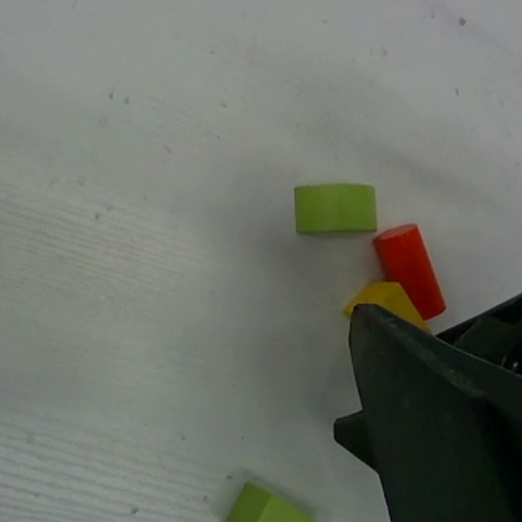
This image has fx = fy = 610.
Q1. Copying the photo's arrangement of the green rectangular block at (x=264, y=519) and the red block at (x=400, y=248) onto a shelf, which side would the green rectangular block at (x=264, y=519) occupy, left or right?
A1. left

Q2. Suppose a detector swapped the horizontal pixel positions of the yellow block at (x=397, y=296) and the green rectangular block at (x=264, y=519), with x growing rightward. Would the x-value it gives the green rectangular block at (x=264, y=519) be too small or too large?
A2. too large

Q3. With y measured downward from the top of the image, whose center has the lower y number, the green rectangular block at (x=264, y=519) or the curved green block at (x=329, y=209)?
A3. the curved green block

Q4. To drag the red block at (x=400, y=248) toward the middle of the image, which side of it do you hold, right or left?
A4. left

